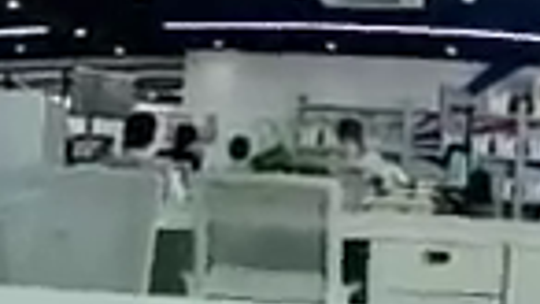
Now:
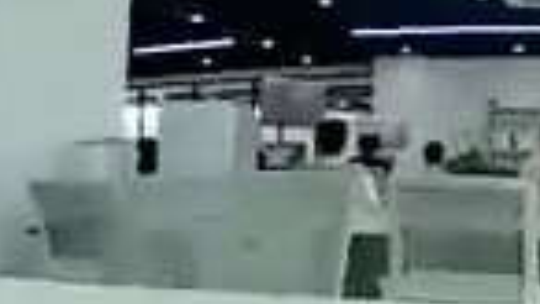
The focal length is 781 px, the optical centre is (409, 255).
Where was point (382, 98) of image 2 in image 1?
[192, 91]
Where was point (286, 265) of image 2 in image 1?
[94, 259]
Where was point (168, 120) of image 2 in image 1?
out of view
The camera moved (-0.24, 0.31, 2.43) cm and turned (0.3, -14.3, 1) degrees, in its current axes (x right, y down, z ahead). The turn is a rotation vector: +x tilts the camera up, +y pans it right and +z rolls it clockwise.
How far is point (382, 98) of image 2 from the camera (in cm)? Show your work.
Same point in image 1: (192, 91)
Lens distortion: too large to triangulate
Depth ≈ 538.0 cm
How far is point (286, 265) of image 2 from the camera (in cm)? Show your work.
Same point in image 1: (94, 259)
Lens distortion: too large to triangulate
Depth ≈ 111.0 cm
